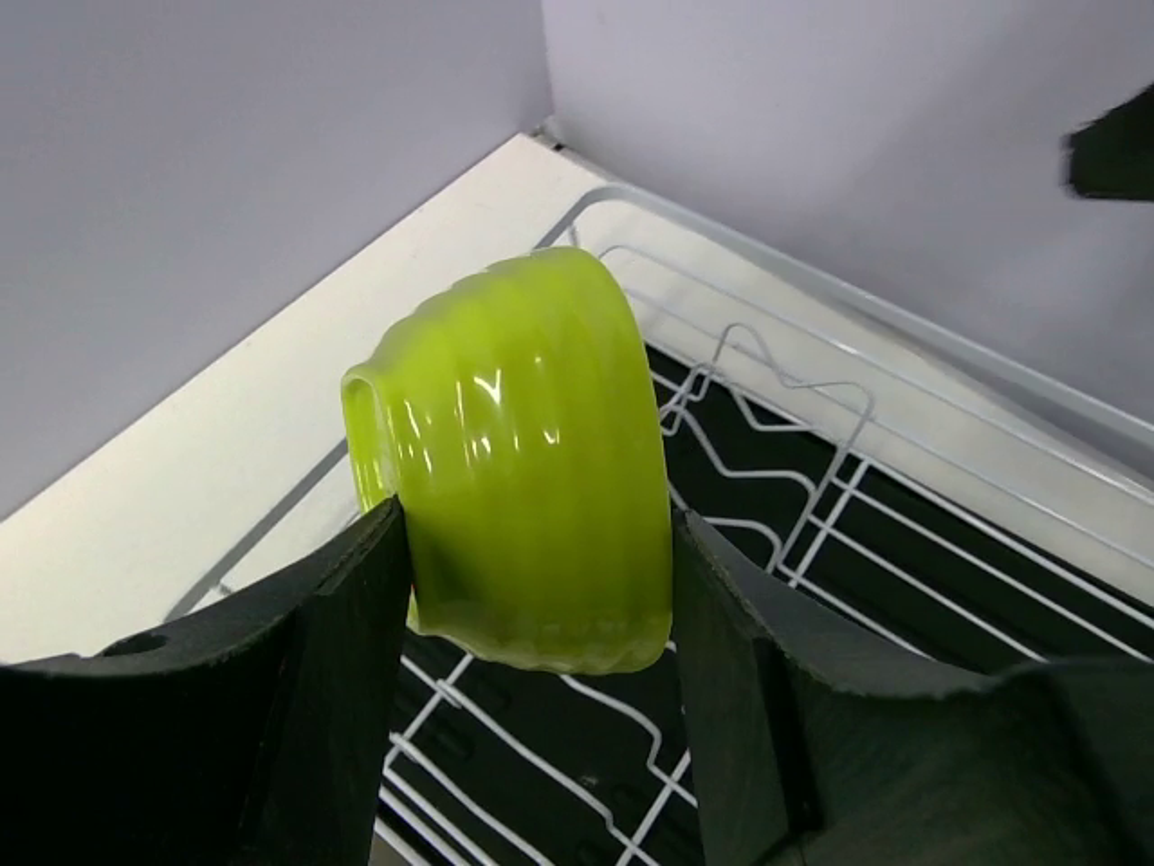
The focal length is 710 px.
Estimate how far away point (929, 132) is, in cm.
41.8
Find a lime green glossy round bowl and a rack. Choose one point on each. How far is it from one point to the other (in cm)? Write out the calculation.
Lime green glossy round bowl: at (502, 406), depth ≈ 13.3 cm
Rack: at (888, 491), depth ≈ 38.2 cm
Gap in the image plane ≈ 18.7 cm
Depth gap = 38.2 − 13.3 = 24.9 cm
Total distance = √(gap in the image plane² + depth gap²) = √(18.7² + 24.9²) = 31.1 cm
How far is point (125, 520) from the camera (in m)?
0.454
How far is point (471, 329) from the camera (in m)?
0.139
